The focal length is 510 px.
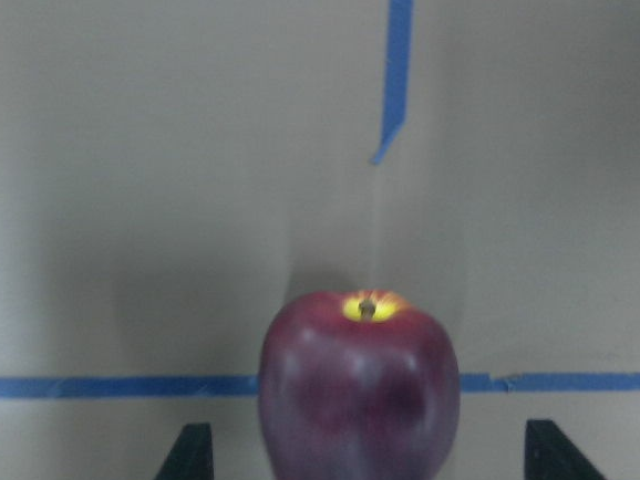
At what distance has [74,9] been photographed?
0.19m

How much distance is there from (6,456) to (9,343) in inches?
2.00

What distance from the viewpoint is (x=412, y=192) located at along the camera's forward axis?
219 mm

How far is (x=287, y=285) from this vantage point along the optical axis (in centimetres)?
21.9

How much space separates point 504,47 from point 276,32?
0.09m

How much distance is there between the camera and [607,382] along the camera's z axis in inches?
9.67

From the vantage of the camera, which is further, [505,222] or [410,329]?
[505,222]

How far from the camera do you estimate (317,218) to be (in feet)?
0.71

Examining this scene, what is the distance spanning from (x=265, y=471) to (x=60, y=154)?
0.16 metres

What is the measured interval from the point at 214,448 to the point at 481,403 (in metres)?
0.12

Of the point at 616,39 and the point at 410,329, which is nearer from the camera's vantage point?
the point at 410,329

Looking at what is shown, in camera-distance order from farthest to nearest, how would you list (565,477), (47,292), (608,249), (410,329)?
(608,249), (47,292), (410,329), (565,477)

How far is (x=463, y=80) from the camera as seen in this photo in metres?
0.21

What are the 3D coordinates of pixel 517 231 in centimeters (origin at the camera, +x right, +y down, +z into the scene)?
(8.8, -0.4, 22.8)

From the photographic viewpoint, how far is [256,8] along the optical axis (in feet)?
0.66

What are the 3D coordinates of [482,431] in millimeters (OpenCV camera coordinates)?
(77, 91, 242)

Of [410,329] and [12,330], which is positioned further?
[12,330]

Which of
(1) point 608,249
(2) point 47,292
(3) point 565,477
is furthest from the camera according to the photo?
(1) point 608,249

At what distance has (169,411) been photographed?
0.22m

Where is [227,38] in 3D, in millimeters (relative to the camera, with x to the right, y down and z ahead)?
(-36, -78, 200)

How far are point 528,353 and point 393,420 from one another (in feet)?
0.33

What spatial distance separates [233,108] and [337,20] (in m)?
0.05

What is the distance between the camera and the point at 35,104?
0.20m
